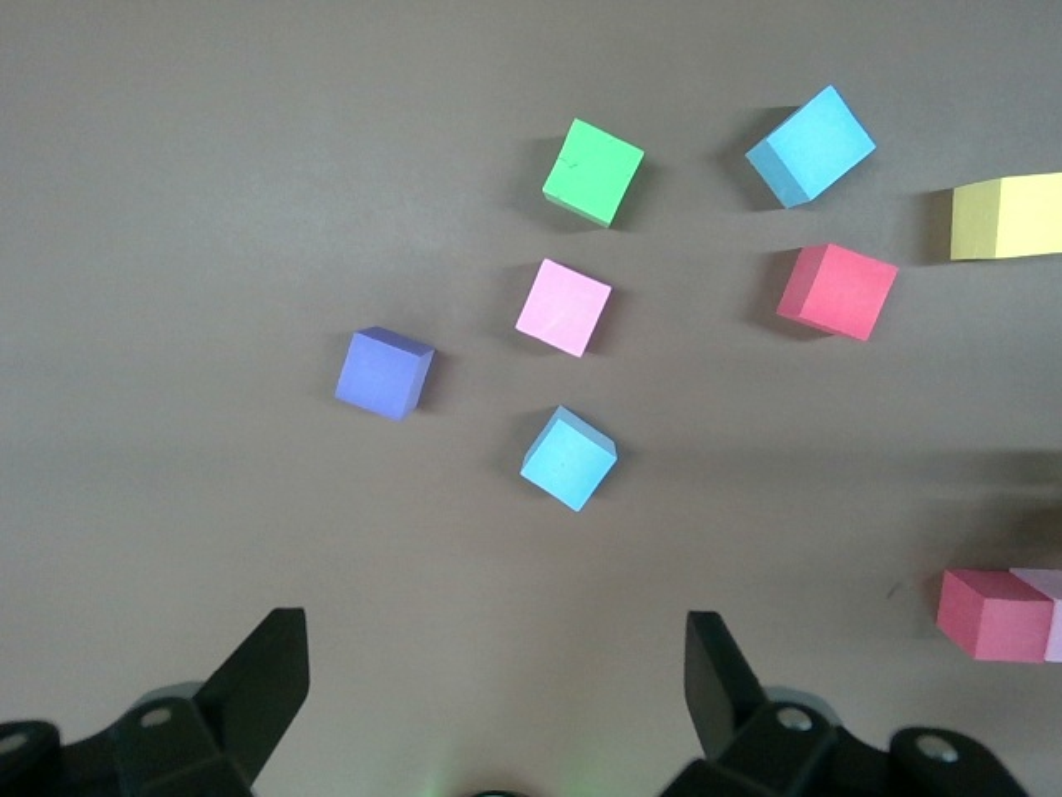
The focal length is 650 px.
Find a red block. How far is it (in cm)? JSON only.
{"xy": [993, 615], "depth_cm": 55.9}
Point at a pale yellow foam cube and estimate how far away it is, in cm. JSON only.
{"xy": [1008, 216], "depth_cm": 48.8}
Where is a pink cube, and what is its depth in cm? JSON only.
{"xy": [838, 286], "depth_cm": 50.8}
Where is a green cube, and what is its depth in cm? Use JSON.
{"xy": [594, 166], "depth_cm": 49.8}
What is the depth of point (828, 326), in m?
0.515
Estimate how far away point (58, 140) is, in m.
0.573
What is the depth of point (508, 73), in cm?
54.5
